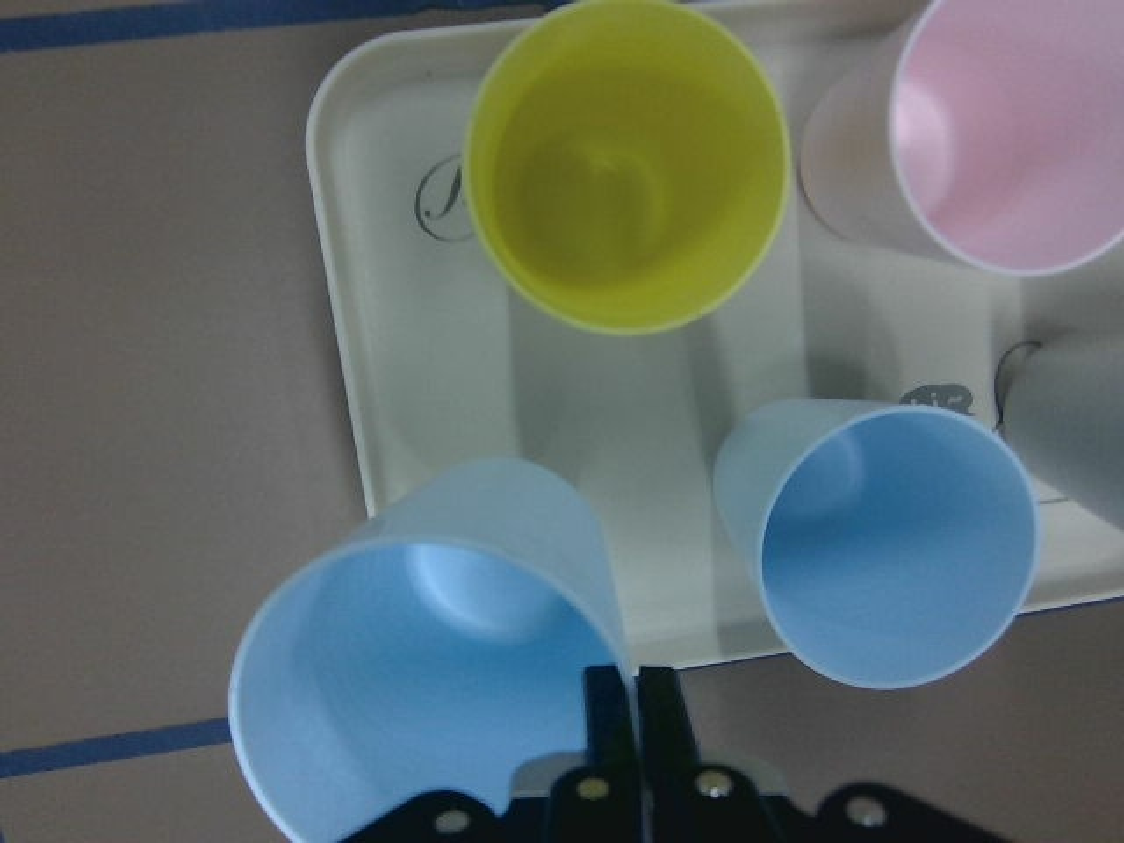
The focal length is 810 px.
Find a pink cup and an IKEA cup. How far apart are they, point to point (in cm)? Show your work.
Pink cup: at (970, 148), depth: about 24.3 cm
IKEA cup: at (880, 522), depth: about 25.3 cm
Difference across the image: about 11.6 cm
Depth difference = 25.3 - 24.3 = 1.0 cm
Straight-line distance = sqrt(difference across the image^2 + depth difference^2) = sqrt(11.6^2 + 1.0^2) = 11.6 cm
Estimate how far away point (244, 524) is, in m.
0.263
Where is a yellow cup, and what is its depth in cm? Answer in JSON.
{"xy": [626, 150], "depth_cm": 24.2}
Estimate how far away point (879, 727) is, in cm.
30.7
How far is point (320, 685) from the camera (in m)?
0.177
